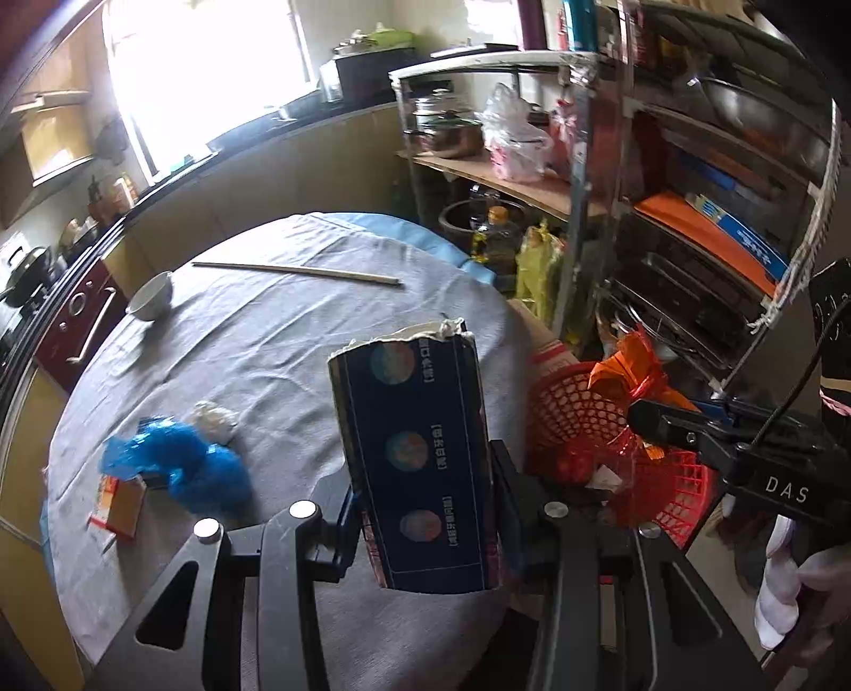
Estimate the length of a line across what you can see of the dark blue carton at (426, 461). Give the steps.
True size ~ 3.9 cm
Edges: (350, 475), (487, 451)
Apparent size = sqrt((487 - 350)**2 + (475 - 451)**2) = 139 px
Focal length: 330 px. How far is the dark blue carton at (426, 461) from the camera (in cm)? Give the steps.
Distance from the camera = focal length * true size / apparent size = 330 * 3.9 / 139 = 9.3 cm
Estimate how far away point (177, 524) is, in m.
0.223
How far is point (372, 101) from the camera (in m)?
1.178
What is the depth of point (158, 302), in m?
0.441
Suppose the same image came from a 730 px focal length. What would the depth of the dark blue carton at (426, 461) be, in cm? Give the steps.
Distance from the camera = focal length * true size / apparent size = 730 * 3.9 / 139 = 20.5 cm
